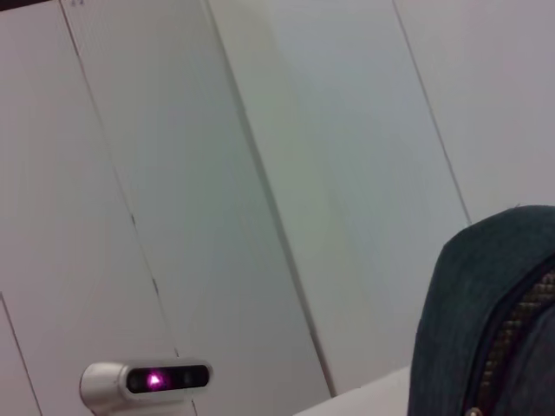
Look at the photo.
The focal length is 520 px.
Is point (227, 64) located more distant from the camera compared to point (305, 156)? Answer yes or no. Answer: yes
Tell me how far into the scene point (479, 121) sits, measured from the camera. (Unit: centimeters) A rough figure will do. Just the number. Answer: 62
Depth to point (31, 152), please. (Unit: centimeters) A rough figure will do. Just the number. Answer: 150
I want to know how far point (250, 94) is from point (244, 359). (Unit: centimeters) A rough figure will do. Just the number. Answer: 73
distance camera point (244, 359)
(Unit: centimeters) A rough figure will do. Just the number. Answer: 149
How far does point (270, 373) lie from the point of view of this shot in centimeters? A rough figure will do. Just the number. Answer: 149
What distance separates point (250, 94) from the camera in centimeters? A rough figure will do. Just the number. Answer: 139
